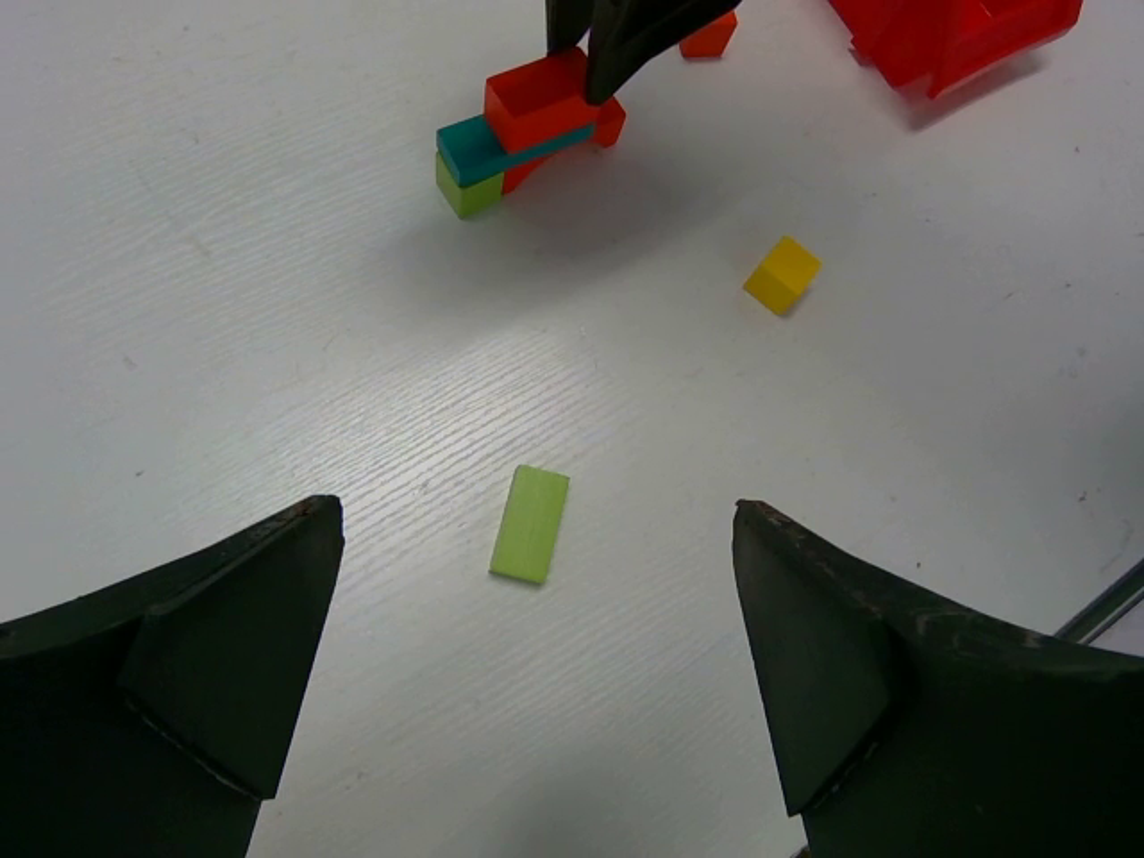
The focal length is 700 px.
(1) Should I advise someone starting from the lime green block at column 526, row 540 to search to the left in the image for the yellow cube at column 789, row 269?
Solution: no
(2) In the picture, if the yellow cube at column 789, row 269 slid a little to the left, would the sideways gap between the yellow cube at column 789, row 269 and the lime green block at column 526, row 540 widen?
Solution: no
